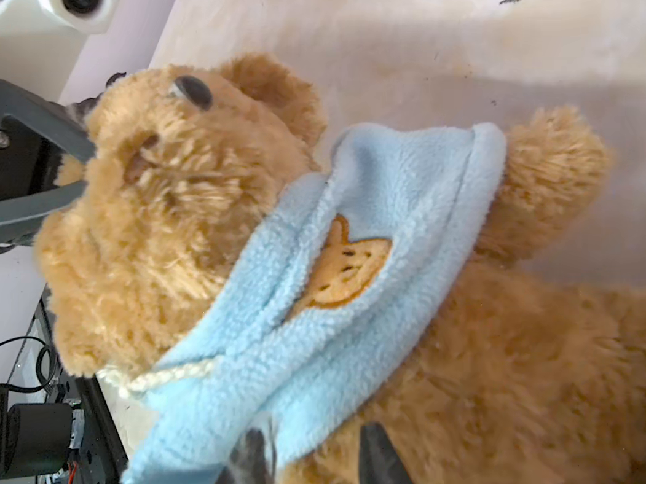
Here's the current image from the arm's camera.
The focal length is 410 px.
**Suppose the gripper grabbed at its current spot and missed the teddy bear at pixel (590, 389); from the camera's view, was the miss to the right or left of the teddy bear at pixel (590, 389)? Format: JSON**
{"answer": "left"}

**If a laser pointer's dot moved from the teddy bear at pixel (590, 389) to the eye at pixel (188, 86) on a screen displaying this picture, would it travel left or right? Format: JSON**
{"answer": "left"}

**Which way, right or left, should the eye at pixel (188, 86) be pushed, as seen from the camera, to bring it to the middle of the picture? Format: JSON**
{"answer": "right"}

